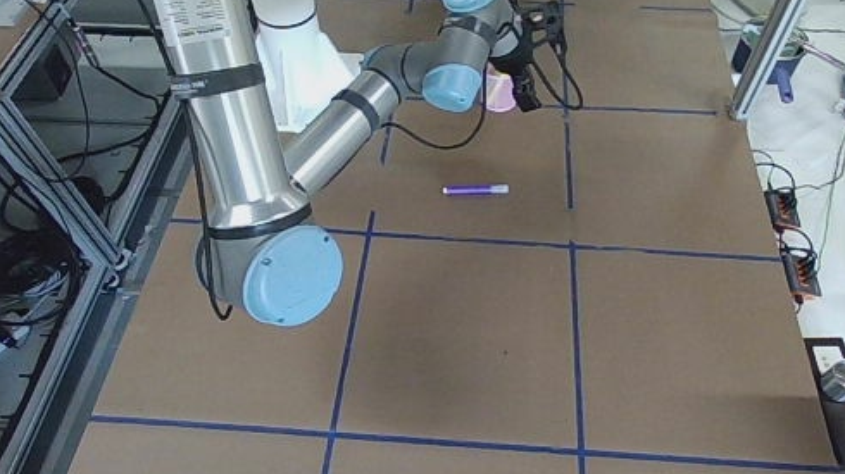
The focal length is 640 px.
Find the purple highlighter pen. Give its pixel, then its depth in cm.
(487, 190), 131.8 cm
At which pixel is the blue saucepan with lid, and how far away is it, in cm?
(795, 45), 163.0 cm
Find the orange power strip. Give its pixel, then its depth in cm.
(783, 207), 137.5 cm
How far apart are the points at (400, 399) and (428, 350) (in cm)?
9.9
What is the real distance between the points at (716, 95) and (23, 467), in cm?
206.7
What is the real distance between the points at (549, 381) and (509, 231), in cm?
32.3
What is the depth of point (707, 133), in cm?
142.1
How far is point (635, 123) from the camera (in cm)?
144.7
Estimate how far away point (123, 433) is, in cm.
102.5
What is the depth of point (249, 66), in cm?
64.0
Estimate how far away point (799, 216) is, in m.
1.41
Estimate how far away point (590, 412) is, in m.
1.04
